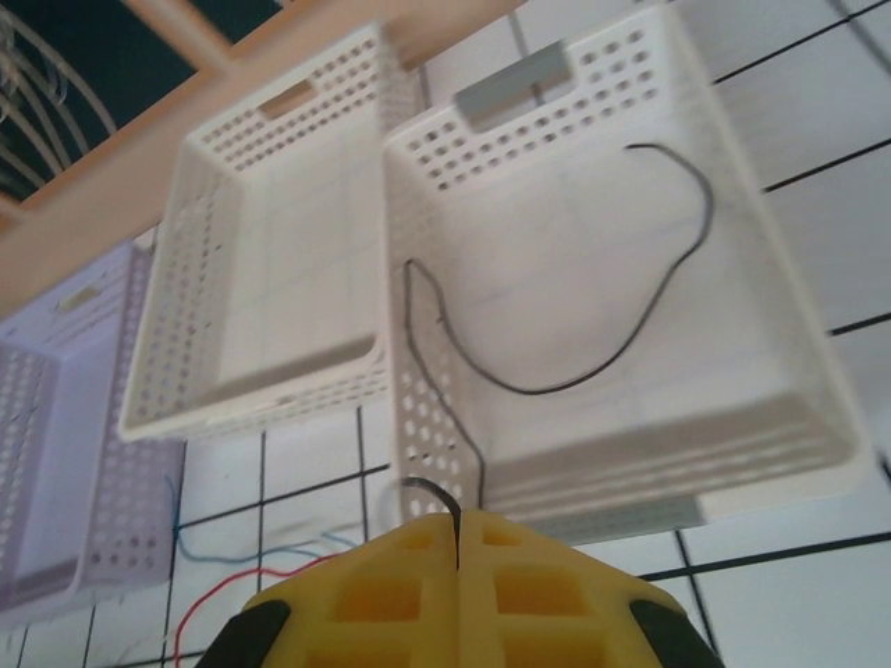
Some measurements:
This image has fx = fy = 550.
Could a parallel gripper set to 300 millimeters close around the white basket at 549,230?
yep
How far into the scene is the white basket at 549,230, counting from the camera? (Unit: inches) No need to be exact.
Estimated at 16 inches.
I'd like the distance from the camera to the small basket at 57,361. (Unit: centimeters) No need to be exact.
About 67 centimeters from the camera.
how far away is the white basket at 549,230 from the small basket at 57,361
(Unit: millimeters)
Around 626 millimeters.
